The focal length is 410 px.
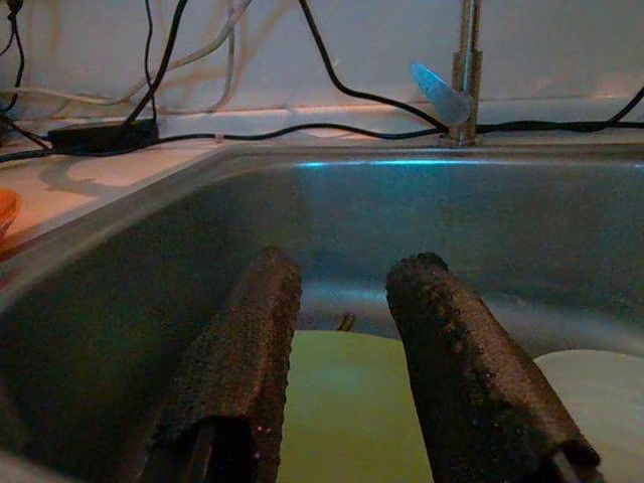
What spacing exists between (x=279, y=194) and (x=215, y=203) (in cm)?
6.8

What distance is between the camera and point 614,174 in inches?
13.14

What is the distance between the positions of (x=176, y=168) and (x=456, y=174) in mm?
286

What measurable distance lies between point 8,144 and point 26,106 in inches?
2.50

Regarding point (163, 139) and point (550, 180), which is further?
point (163, 139)

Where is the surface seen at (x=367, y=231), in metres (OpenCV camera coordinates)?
(0.048, -0.005, 0.422)

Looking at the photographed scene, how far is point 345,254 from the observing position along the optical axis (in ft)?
1.426

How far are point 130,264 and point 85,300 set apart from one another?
0.045m

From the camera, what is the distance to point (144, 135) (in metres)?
0.528

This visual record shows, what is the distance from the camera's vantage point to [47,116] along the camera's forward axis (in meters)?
0.598

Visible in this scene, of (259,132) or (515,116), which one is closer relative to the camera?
(515,116)

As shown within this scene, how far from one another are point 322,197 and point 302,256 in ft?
0.225

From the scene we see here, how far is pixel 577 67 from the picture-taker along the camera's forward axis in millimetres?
401

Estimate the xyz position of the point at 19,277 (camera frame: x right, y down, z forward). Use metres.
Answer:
(-0.163, 0.022, 0.215)

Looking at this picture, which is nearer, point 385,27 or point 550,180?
point 550,180

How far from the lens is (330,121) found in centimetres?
48.1

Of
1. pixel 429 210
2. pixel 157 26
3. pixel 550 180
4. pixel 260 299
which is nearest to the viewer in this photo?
pixel 260 299

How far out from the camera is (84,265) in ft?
0.829

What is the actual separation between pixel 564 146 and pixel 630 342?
0.181 metres

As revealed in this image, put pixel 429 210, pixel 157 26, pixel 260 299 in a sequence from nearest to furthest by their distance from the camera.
pixel 260 299, pixel 429 210, pixel 157 26

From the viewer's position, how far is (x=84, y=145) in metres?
0.521

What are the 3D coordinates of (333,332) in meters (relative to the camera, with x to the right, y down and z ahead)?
(0.011, 0.092, 0.387)

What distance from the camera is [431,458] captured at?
0.074m
